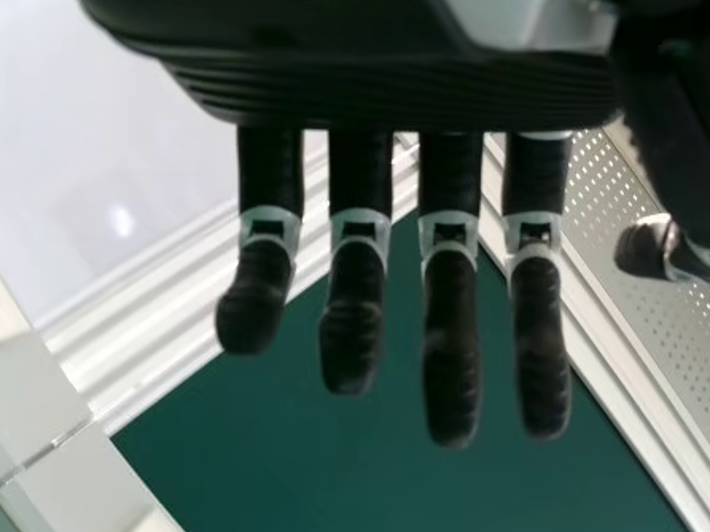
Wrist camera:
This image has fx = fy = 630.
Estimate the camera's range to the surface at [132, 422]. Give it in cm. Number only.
47.5

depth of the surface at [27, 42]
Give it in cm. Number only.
54.1

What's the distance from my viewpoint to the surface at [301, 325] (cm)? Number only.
58.5

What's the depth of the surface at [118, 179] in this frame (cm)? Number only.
54.9

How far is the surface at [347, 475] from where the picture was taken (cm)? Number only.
54.6

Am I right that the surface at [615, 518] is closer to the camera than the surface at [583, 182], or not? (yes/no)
Yes

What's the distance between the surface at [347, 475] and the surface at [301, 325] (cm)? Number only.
14.5

